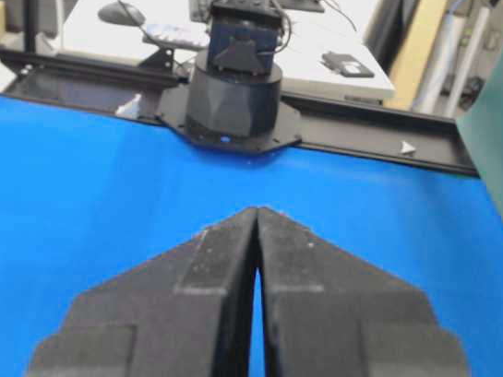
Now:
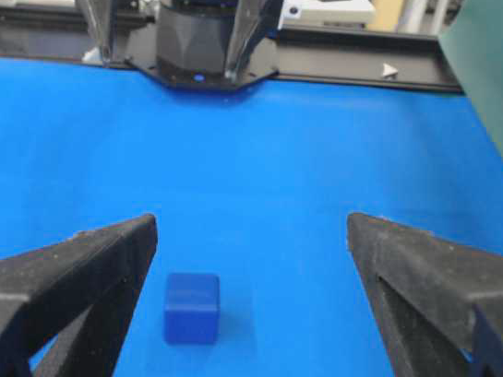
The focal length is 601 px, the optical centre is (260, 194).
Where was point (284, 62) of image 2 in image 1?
[307, 131]
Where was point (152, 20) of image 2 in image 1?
[185, 81]
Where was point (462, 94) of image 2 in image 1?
[477, 177]
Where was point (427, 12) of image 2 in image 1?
[442, 94]
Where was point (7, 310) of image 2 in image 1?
on the gripper
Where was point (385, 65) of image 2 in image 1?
[403, 143]
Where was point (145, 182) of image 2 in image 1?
[167, 235]
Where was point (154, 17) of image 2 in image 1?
[187, 78]
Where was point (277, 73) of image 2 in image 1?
[300, 141]
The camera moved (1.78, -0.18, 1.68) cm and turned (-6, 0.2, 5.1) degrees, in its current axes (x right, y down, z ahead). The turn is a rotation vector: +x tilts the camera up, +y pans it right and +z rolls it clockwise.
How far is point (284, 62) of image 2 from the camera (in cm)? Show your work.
Same point in image 1: (307, 131)
Lens distortion: small
Without the rotation = (307, 131) rotated by (6, -0.2, -5.1) degrees = (297, 63)
Disparity in x = 297 - 284 = 13 px
Pixels from centre = 297 - 260 = 37 px
Depth = (focal length · move right - pixels from centre · move ahead) / disparity = (601 · 1.78 - 37 · 1.68) / 13 = (1069.78 - 62.16) / 13 = 1007.62 / 13 = 77.5 cm
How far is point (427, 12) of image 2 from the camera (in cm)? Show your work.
Same point in image 1: (442, 94)
Lens distortion: small
Without the rotation = (442, 94) rotated by (6, -0.2, -5.1) degrees = (432, 12)
Disparity in x = 432 - 427 = 5 px, too small to triangulate
Depth by eye ≈ 184.3 cm
